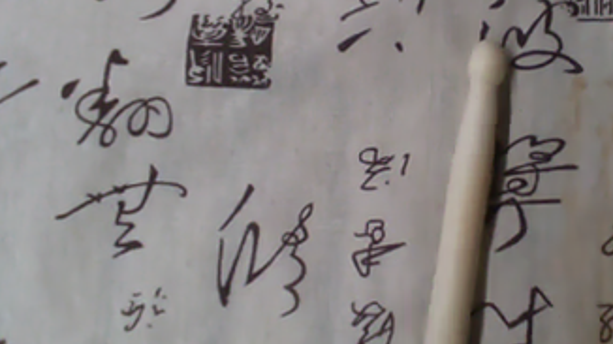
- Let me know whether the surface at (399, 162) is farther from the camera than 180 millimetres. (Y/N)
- Y
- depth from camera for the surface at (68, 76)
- 331 millimetres
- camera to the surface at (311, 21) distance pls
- 320 millimetres
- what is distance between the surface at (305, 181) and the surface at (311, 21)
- 60 millimetres
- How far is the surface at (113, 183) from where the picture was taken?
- 328 millimetres
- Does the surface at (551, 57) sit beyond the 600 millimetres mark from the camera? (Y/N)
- N
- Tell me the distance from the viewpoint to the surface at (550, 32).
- 311 millimetres
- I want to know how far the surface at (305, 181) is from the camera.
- 321 millimetres
